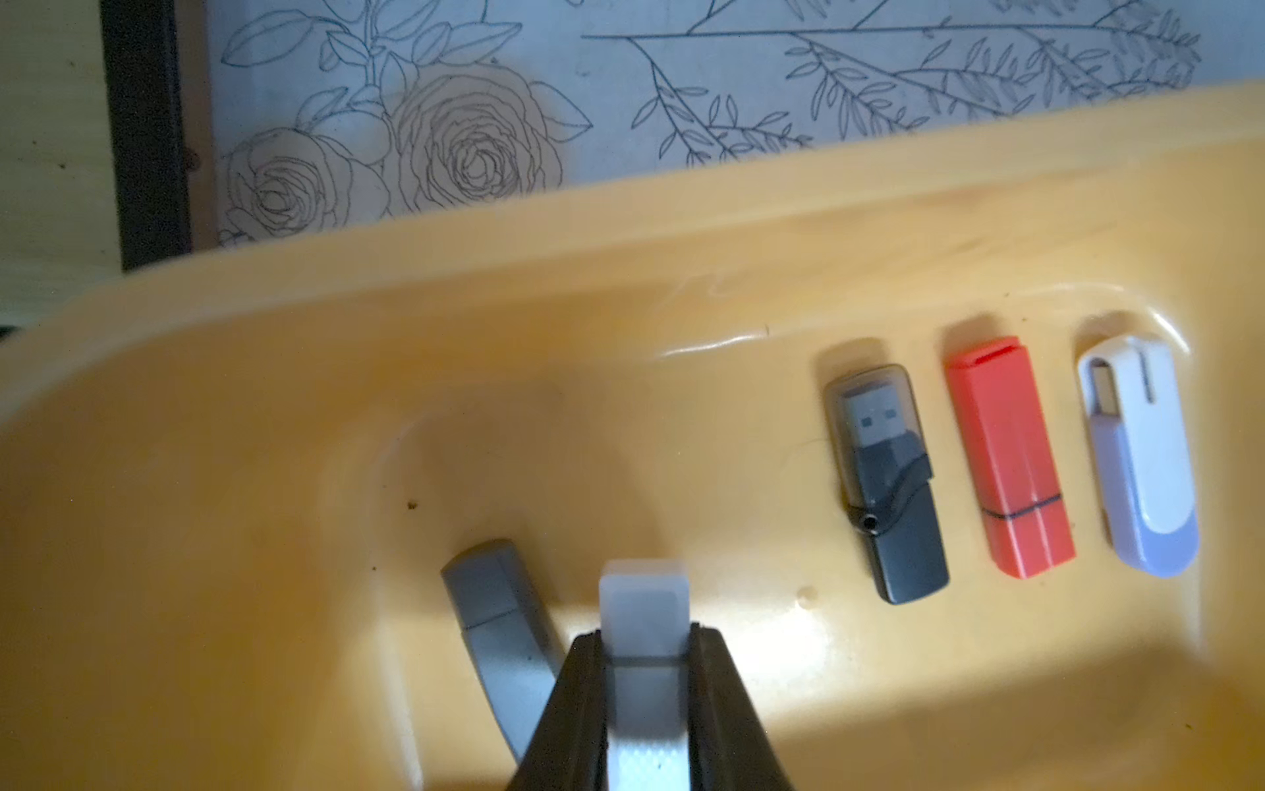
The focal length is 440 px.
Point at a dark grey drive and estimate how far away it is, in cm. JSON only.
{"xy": [891, 492], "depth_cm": 10.4}
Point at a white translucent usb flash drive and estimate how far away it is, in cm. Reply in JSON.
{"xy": [643, 602], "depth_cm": 8.7}
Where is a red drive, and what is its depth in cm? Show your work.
Pixel: (1007, 460)
Edges: (981, 344), (1040, 573)
Span in the image = √((1040 - 981)² + (573 - 344)²) = 236 px
Real span ≈ 5.6 cm
Depth = focal length × real span / span in the image = 440 × 5.6 / 236 = 10.4 cm
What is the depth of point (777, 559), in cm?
10.7
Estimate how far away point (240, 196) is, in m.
0.094
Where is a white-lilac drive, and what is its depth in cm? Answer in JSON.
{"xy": [1140, 451], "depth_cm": 10.5}
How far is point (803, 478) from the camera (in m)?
0.105
